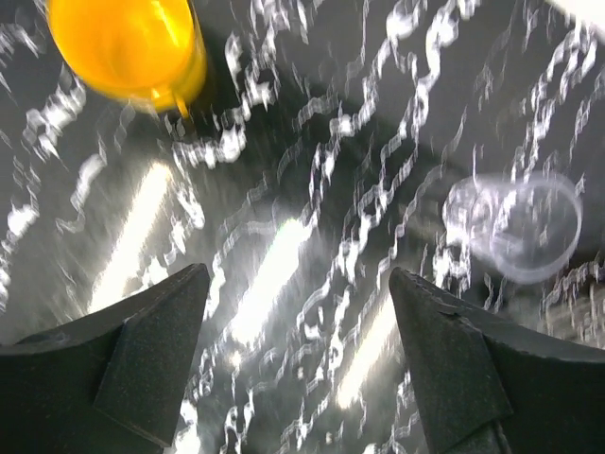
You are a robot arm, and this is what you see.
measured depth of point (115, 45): 29.3 cm
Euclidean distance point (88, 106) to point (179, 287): 26.8 cm
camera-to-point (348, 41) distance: 33.0 cm
